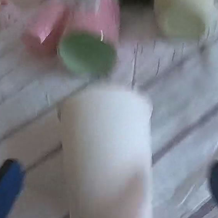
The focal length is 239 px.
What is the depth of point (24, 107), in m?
0.287
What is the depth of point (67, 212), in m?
0.183
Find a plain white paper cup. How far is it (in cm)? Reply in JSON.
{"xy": [107, 156], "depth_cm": 14.4}
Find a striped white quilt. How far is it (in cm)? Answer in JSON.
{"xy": [215, 110], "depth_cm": 20.0}
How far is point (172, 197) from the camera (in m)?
0.165
